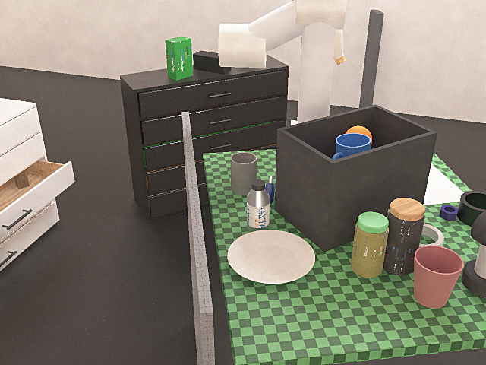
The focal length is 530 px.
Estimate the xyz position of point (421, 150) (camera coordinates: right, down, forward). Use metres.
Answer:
(0.403, -0.071, 1.192)

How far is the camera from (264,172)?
1.493 m

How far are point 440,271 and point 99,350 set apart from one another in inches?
48.81

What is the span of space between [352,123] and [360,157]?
9.46 inches

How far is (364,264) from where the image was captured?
1072 millimetres

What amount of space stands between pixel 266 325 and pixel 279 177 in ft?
1.295

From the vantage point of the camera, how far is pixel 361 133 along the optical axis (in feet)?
4.068

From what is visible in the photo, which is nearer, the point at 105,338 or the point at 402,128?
the point at 402,128

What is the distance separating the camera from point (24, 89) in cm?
410.6

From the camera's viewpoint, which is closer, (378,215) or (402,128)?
(378,215)

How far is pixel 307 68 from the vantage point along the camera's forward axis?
52.87 inches

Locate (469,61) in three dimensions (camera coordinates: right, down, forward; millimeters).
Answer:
(1449, -774, 3384)

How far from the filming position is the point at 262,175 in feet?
4.848

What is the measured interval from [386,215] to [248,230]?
32.1cm

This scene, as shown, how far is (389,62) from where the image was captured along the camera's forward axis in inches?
139.71

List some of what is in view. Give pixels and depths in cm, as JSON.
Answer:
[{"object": "jar", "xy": [369, 244], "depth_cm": 104.7}, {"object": "nut", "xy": [448, 212], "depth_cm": 127.4}]

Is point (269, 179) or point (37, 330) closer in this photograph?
point (269, 179)

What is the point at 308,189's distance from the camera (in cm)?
116.0
